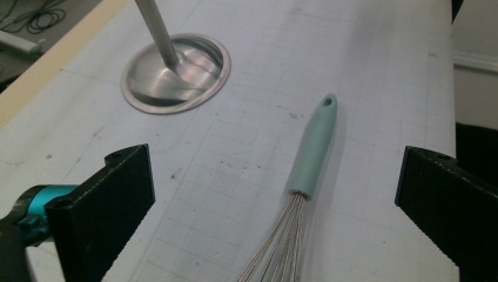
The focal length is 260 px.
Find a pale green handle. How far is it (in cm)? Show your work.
Location: (318, 132)
Endpoints: (302, 141), (327, 148)
Apparent span = √((327 - 302)² + (148 - 141)²) = 26 px
Real span ≈ 2.4 cm
Distance from the camera = focal length × real span / apparent span = 260 × 2.4 / 26 = 24.0 cm
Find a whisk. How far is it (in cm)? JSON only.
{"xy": [281, 269], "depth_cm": 21.3}
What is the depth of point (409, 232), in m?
0.219
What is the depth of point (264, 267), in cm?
21.5
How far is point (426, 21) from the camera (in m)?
0.350
